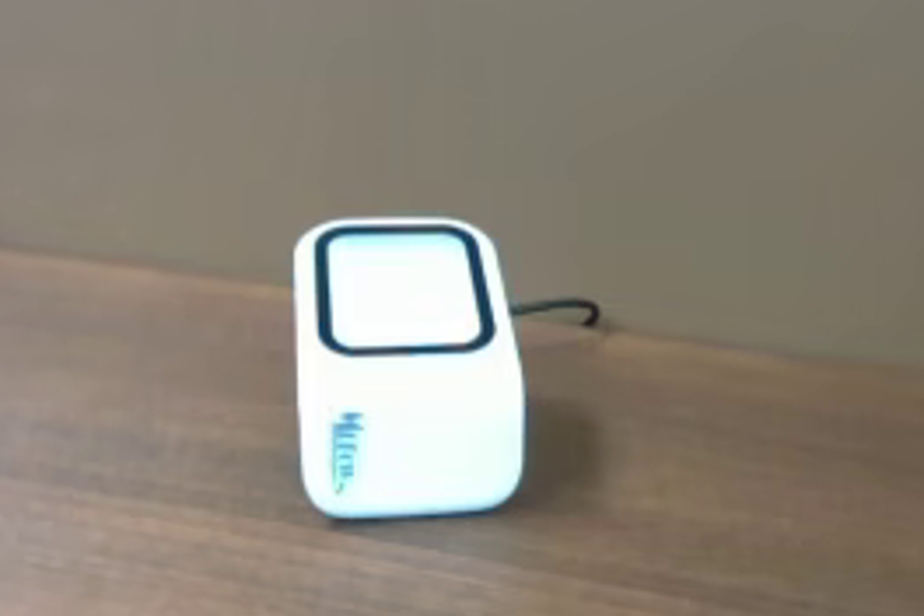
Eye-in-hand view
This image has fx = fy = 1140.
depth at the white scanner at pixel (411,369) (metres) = 0.45
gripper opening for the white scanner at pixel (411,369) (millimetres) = 85
